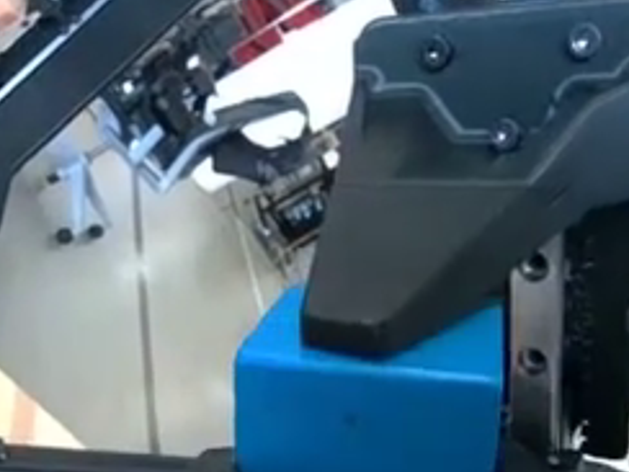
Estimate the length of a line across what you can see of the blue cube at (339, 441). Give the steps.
Physical size ≈ 2.9 cm
Endpoints: (236, 435), (496, 452)
Size in pixels = sqrt((496 - 236)^2 + (452 - 435)^2) = 261 px
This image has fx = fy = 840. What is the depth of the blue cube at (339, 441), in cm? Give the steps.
Depth = focal length * physical size / size in pixels = 840 * 2.9 / 261 = 9.3 cm
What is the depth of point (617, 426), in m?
0.160
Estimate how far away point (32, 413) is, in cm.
72.7
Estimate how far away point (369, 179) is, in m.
0.122
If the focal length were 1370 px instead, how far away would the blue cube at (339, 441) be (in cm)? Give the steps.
Depth = focal length * physical size / size in pixels = 1370 * 2.9 / 261 = 15.2 cm
